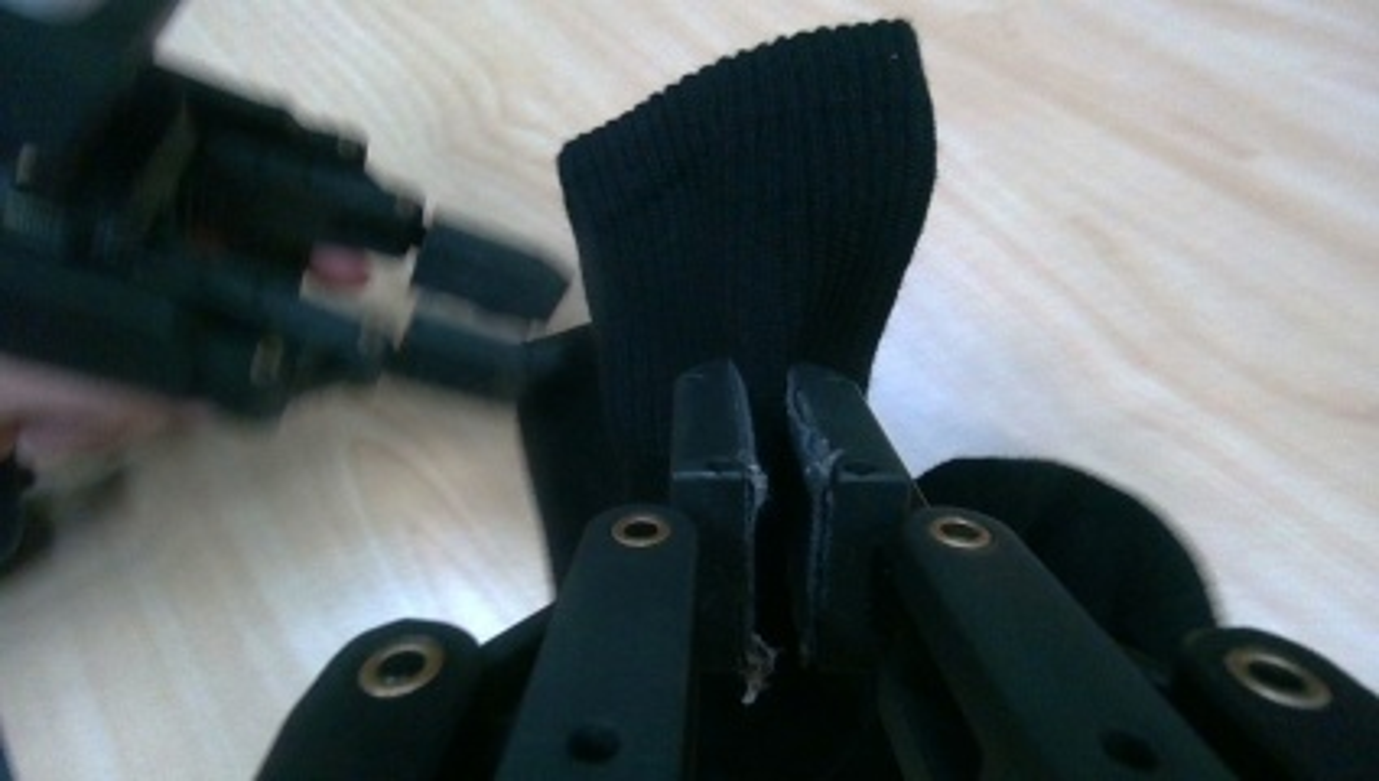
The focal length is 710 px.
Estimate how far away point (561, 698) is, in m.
0.052
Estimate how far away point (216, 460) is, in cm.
23.5
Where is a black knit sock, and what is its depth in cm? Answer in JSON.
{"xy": [749, 190], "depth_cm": 10.1}
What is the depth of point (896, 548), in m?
0.072
